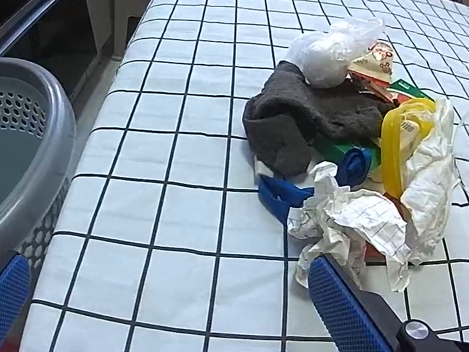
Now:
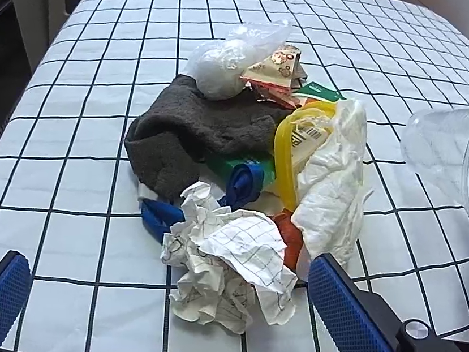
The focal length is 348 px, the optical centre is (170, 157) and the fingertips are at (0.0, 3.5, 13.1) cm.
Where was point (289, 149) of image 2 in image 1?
[398, 138]
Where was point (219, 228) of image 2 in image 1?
[347, 205]
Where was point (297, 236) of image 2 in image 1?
[407, 215]
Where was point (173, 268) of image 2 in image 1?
[292, 241]
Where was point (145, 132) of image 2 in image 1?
[264, 112]
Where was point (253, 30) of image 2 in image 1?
[352, 25]
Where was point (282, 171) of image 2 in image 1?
[389, 158]
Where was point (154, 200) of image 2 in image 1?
[271, 177]
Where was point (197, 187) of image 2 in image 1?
[326, 165]
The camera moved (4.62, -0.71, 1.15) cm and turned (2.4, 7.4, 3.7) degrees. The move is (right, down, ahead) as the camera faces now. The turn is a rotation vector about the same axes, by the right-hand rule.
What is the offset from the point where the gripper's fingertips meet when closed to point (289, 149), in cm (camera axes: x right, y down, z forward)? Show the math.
In image 1: (398, 138)
Lens distortion: too large to triangulate
Depth ≈ 17.6 cm
Right of the camera ≈ 6.3 cm
Down from the camera ≈ -0.4 cm
Offset = (right, down, depth) - fingertips = (6.3, -0.4, 17.6) - (0.0, 3.5, 13.1) = (6.3, -3.9, 4.5) cm
Between the fingers? no
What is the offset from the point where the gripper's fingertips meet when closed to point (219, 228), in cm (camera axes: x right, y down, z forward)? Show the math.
In image 1: (347, 205)
Lens distortion: too large to triangulate
Depth ≈ 14.7 cm
Right of the camera = (x - centre x) × depth / focal length = (219 - 170) × 14.7 / 348 = 2.1 cm
Down from the camera = (y - centre y) × depth / focal length = (228 - 157) × 14.7 / 348 = 3.0 cm
Offset = (right, down, depth) - fingertips = (2.1, 3.0, 14.7) - (0.0, 3.5, 13.1) = (2.1, -0.5, 1.6) cm
Between the fingers? no
